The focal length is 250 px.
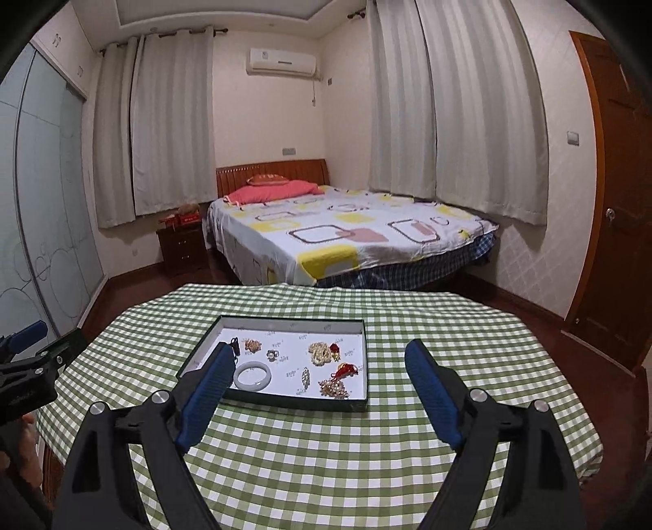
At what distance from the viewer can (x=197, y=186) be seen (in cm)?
226.3

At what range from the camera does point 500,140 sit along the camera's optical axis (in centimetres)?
108.9

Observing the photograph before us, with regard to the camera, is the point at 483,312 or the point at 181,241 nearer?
the point at 483,312

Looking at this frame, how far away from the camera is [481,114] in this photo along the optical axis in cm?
110.1

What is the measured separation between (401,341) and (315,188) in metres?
2.235

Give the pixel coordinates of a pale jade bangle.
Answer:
(253, 387)

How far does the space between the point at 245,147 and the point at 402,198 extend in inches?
71.27

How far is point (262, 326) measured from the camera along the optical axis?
1.813 feet

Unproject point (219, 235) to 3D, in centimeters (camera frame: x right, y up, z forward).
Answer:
(-84.5, 37.6, 201.6)

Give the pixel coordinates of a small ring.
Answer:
[272, 356]

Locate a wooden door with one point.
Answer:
(611,196)

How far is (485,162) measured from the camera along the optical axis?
1226mm

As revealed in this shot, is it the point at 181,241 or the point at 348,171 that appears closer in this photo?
the point at 181,241

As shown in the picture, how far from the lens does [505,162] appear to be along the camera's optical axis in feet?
3.690

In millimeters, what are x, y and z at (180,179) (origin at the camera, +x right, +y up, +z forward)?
(-1408, 1024, 2146)

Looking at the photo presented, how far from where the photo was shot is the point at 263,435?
313mm

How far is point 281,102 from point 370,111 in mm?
1113

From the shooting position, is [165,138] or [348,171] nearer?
[165,138]

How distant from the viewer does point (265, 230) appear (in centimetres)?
111.1

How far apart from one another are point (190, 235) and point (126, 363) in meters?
1.964

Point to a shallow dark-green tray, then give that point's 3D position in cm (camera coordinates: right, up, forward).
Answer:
(294,402), at (-3.6, -18.7, 34.8)
